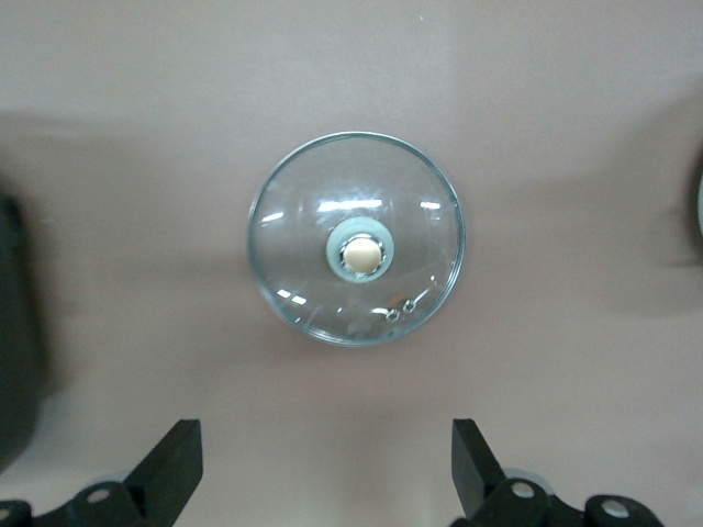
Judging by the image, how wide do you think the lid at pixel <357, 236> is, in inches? 9.3
